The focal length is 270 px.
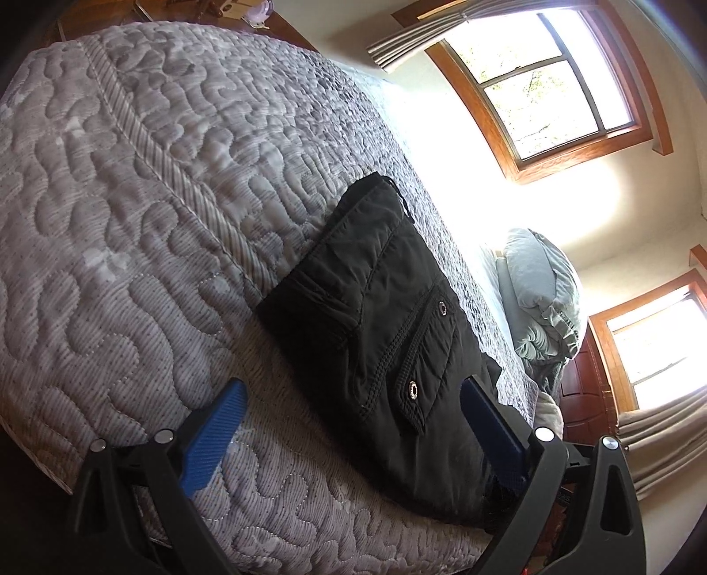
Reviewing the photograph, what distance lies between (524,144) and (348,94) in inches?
78.84

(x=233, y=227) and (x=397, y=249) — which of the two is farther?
(x=397, y=249)

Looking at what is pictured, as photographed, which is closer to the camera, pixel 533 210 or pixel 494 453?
pixel 494 453

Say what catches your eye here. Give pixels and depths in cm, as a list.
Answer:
- snap pocket [420, 358]: 17.1 cm

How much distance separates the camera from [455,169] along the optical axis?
1.824m

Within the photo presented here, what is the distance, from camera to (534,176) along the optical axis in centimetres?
163.7

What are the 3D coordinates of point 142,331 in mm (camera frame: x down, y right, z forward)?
(12, -83, 82)

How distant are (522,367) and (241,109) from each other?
4.803 ft

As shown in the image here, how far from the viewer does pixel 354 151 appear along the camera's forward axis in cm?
32.0

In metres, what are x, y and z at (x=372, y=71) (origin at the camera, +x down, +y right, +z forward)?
(-1.673, 0.141, 1.463)

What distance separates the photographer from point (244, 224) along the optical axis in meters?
0.140

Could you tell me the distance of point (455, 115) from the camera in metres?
1.545

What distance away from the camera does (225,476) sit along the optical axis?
0.088 m

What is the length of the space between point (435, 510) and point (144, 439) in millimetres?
218

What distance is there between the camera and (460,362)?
0.216m

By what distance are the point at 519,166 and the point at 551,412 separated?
1792mm

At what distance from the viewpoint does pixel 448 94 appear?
4.758 ft

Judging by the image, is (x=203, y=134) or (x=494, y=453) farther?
(x=203, y=134)
